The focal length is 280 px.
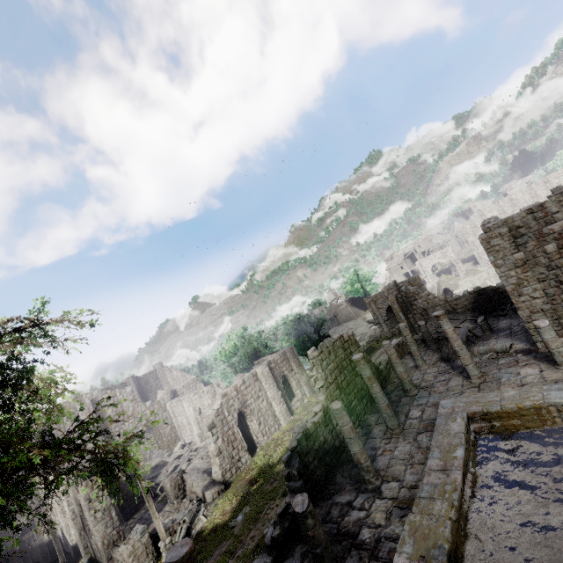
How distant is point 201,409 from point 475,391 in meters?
30.7

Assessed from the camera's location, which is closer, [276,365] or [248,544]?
[248,544]

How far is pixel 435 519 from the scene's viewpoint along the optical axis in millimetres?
8148

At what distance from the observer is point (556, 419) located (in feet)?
33.3

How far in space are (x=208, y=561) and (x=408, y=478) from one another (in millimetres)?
11434

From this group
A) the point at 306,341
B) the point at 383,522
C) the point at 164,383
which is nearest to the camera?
the point at 383,522

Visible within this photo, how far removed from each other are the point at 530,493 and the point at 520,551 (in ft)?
6.16

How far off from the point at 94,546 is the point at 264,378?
17.0m

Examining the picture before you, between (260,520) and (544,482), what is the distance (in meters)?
13.4

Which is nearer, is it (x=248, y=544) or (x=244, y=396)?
(x=248, y=544)

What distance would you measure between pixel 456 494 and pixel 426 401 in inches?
263

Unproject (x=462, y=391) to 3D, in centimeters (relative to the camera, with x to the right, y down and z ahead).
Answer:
(912, 557, 1420)

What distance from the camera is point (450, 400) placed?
13289 millimetres

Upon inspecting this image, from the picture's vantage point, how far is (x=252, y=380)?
26812 mm

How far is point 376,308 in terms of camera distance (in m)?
39.6

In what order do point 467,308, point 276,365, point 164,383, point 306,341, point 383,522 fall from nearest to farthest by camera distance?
point 383,522 → point 467,308 → point 276,365 → point 306,341 → point 164,383

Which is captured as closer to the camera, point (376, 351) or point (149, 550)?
point (149, 550)

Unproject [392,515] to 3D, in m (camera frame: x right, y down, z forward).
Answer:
(3.70, 7.79, 9.35)

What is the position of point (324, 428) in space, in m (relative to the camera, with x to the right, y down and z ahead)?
(2.10, 7.27, 13.88)

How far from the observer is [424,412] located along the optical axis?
14.0m

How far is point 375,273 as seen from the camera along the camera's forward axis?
7825 cm

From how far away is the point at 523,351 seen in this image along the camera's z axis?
49.8ft

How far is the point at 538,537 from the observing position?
7043mm
